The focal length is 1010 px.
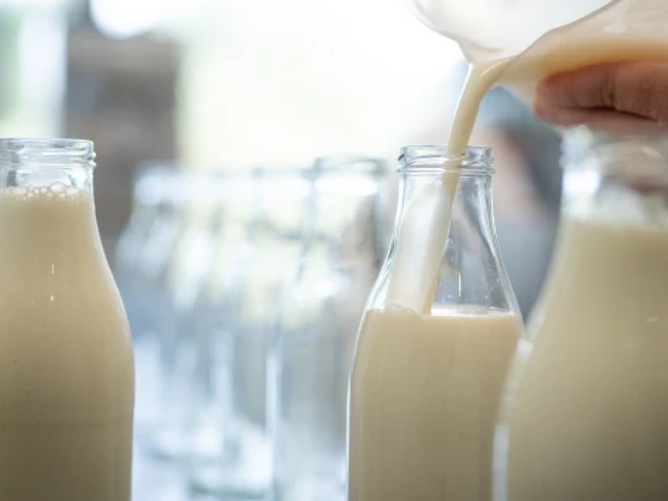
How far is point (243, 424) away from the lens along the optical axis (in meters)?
1.05

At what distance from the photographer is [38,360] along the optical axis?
0.59 m

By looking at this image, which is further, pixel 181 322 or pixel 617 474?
pixel 181 322

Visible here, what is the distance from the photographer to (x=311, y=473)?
2.69 feet

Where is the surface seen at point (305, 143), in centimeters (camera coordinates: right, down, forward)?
(-5, -18, 169)

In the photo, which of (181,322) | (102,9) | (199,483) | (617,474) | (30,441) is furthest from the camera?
(102,9)

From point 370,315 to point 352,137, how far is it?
1072 millimetres

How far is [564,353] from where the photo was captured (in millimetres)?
433

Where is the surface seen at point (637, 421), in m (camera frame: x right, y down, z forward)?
(0.12, 0.07, 0.41)

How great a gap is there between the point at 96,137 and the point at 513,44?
1148 millimetres

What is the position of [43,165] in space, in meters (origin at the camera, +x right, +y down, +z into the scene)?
(-0.18, -0.05, 0.62)

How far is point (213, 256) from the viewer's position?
1.18 m

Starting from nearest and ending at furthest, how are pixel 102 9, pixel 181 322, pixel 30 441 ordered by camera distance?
pixel 30 441 → pixel 181 322 → pixel 102 9

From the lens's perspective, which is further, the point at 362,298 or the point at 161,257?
the point at 161,257

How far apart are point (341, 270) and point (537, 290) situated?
0.91m

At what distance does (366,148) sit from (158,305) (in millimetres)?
484

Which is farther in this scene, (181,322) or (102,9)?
(102,9)

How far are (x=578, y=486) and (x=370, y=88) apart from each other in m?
1.26

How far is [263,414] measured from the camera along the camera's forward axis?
3.45 ft

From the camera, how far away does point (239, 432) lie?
1.04m

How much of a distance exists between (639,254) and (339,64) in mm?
1237

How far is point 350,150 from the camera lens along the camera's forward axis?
1657mm

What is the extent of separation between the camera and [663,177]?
0.42 meters
